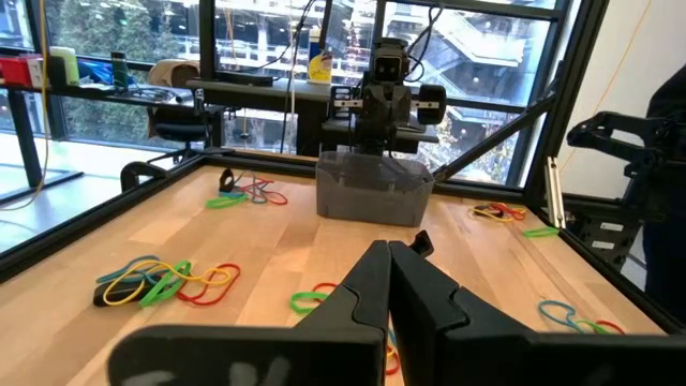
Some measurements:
Give the true size of the small dark grey rectangular bin along its longest axis. Answer in cm.
18.1 centimetres
What is the distance between the camera and the small dark grey rectangular bin, in cm?
55.2 centimetres
Jaw opening for the small dark grey rectangular bin, in cm?
10.9 centimetres
